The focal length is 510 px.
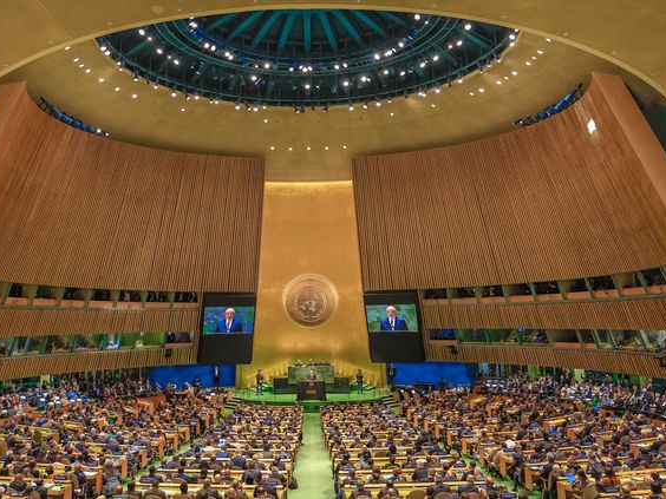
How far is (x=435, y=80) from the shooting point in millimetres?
19345

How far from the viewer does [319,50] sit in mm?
20945

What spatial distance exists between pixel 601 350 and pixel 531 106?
9.30 meters

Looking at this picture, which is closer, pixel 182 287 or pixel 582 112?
pixel 582 112

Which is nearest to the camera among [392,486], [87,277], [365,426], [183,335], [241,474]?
[392,486]

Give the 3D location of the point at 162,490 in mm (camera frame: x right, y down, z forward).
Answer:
(-3059, 4312, 9126)

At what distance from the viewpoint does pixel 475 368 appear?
26.6 meters

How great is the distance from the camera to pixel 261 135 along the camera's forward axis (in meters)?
23.0

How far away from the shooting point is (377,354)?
2330 cm

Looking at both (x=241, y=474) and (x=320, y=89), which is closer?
(x=241, y=474)

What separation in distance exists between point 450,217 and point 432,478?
550 inches

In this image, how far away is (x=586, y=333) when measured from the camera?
1910cm

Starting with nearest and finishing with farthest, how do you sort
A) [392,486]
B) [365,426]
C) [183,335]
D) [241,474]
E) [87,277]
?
1. [392,486]
2. [241,474]
3. [365,426]
4. [87,277]
5. [183,335]

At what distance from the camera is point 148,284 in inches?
862

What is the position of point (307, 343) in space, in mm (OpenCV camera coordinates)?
(-1387, 5100, 27709)

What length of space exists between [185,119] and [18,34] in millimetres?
11300

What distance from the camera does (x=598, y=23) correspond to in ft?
32.7

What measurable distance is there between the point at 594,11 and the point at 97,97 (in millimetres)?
16256

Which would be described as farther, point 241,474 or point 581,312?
point 581,312

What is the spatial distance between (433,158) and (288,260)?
32.3ft

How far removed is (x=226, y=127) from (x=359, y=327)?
12.6 m

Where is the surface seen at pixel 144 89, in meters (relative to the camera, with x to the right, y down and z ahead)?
(-6.98, -5.95, 18.86)

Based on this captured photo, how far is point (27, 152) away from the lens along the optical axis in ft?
53.8
